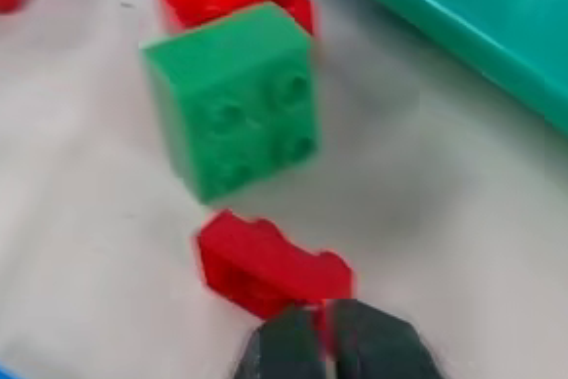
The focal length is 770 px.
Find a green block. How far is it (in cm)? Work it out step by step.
Pixel: (231, 81)
Endpoints: (212, 24), (270, 175)
Span in the image = √((270 - 212)² + (175 - 24)²) = 162 px
Real span ≈ 3.5 cm
Distance from the camera = focal length × real span / span in the image = 770 × 3.5 / 162 = 16.6 cm
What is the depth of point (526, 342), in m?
0.143
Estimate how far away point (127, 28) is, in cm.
22.0
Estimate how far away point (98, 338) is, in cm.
15.1
